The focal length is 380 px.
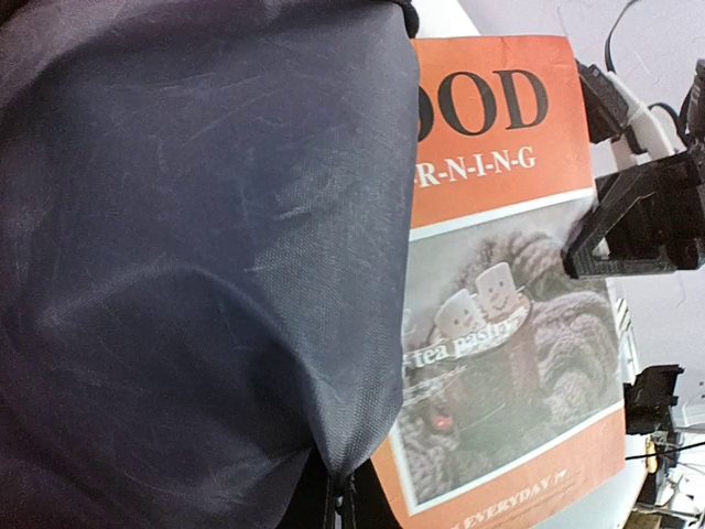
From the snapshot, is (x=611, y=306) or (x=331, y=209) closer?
(x=331, y=209)

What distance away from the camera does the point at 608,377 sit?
17.5 cm

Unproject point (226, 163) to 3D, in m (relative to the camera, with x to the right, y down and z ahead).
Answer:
(-0.041, -0.033, 0.124)

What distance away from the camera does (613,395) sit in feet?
0.572

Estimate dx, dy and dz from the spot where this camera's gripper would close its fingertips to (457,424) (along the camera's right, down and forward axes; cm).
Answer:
(5.4, 2.7, 6.6)

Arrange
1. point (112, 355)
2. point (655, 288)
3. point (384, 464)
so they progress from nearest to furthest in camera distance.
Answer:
point (112, 355), point (384, 464), point (655, 288)

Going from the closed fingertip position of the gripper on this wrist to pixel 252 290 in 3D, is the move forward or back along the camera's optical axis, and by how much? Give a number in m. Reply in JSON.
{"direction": "forward", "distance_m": 0.022}

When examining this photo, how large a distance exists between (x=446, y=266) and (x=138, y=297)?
0.128 metres

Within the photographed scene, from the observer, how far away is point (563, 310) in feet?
0.568

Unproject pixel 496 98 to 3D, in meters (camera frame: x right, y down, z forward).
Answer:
(0.076, -0.079, 0.164)

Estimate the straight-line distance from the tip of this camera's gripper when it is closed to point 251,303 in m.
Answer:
0.052

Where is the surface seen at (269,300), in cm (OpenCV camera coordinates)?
(-2.3, 1.3, 11.4)

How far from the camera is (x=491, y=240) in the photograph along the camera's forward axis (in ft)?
0.552

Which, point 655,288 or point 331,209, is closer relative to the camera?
point 331,209

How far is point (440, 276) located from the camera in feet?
0.544

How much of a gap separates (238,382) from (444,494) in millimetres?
121

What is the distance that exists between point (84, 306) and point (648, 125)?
0.970 feet

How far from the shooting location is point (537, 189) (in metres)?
0.169

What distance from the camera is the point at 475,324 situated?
167 millimetres

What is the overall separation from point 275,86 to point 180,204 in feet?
0.186

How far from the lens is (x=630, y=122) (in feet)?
0.559

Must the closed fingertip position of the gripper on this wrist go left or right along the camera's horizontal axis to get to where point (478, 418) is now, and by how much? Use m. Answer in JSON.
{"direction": "right", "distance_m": 0.065}

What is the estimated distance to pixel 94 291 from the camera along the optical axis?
0.112 metres

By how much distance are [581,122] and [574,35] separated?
35.3 centimetres

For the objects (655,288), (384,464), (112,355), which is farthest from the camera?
(655,288)

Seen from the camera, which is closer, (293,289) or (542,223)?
(293,289)
